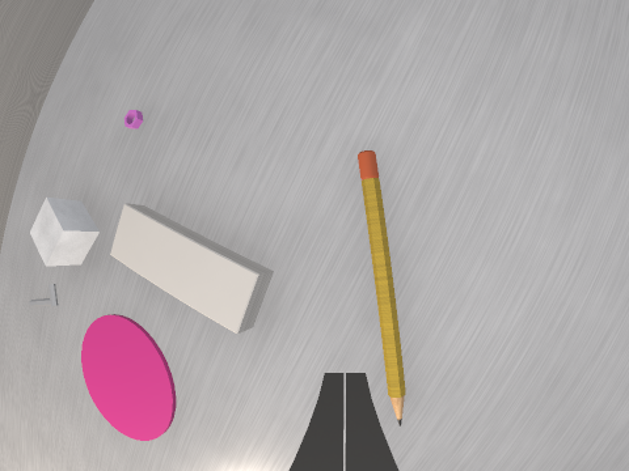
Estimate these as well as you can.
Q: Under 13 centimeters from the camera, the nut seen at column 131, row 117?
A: Nope
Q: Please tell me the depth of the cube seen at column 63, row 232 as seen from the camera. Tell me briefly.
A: Maybe 22.7 centimeters.
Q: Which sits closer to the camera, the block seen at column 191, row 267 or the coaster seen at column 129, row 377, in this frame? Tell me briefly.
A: It's the block.
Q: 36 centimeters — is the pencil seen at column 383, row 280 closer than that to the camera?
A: Yep
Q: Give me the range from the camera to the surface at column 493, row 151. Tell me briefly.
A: Somewhere near 18.0 centimeters.
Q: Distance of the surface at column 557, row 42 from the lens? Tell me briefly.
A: It's about 16.7 centimeters away.
